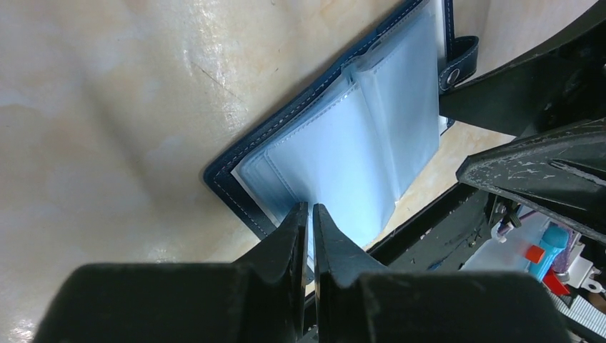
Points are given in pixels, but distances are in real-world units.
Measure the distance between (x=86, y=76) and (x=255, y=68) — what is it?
5.3cm

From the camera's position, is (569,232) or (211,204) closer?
(211,204)

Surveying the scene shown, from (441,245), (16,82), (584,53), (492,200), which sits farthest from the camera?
(492,200)

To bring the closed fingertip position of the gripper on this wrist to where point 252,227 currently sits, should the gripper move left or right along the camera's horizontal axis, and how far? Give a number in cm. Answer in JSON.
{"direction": "left", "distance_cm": 2.5}

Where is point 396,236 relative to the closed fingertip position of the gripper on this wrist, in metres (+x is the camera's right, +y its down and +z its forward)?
(0.076, 0.036, 0.116)

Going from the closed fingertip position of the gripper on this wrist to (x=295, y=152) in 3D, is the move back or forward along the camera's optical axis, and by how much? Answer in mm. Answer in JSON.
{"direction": "back", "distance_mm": 19}

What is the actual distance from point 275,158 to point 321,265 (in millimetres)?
60

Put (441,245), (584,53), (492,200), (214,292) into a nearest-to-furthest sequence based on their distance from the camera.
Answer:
(214,292) < (584,53) < (441,245) < (492,200)

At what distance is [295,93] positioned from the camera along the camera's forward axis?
0.131m

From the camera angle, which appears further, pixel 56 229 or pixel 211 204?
pixel 211 204

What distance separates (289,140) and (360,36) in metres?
0.061

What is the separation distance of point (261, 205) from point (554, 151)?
0.411ft

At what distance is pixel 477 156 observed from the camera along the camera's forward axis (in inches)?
5.48

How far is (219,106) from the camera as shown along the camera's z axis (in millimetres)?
112

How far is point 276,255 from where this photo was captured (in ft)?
0.274

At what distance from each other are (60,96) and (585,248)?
1.604 m

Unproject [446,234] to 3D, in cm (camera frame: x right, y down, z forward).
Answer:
(14.0, 6.4, 31.2)

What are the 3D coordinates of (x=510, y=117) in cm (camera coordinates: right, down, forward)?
(12.6, -3.3, 19.0)

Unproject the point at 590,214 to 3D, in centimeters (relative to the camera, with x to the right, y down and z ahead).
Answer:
(13.0, 2.0, 14.1)

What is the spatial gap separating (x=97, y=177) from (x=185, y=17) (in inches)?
2.25

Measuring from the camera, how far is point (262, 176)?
5.03 inches

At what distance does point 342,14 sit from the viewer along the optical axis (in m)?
0.131

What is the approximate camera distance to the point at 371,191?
17.0cm

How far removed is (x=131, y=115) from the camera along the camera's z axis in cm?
9.6

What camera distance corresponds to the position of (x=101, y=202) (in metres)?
0.100

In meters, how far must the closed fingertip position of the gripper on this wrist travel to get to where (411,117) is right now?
0.078
